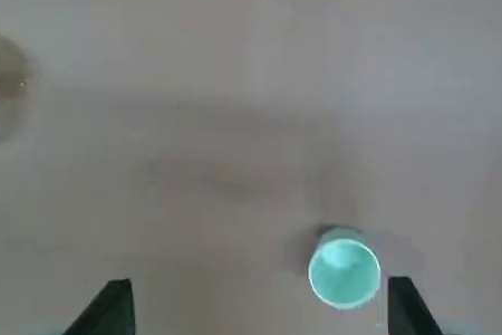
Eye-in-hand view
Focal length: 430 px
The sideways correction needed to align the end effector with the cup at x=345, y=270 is 0.078 metres right.
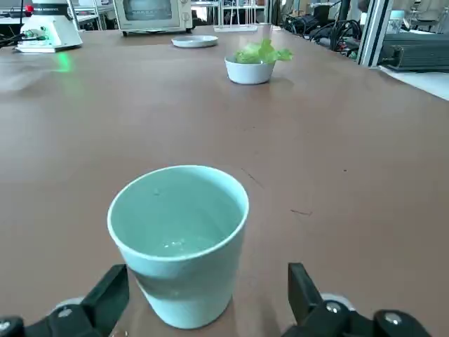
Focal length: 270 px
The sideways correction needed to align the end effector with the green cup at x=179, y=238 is 0.026 metres left.
